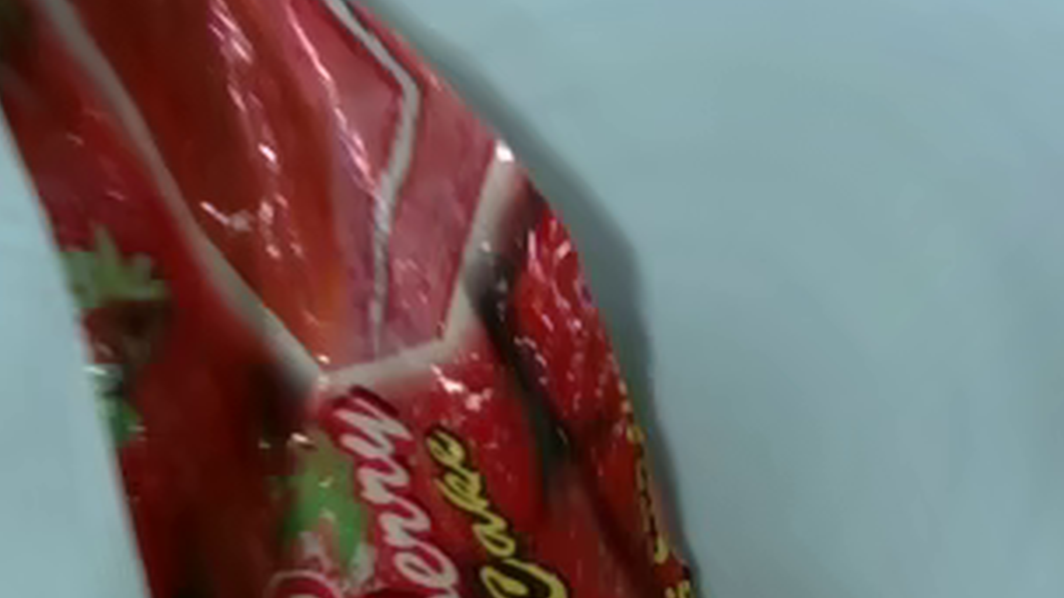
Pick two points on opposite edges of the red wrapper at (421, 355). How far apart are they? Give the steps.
Actual size ≈ 4.0 cm
Endpoints: (128, 483), (587, 283)
Size in pixels = √((587 - 128)² + (483 - 283)²) = 501 px
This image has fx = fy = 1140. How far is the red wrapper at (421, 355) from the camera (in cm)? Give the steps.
Depth = focal length · actual size / size in pixels = 1140 · 4.0 / 501 = 9.1 cm
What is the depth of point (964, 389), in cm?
9.3
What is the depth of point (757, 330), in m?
0.096
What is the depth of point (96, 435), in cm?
10.6
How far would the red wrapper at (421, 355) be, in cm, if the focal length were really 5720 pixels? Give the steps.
Depth = focal length · actual size / size in pixels = 5720 · 4.0 / 501 = 45.7 cm
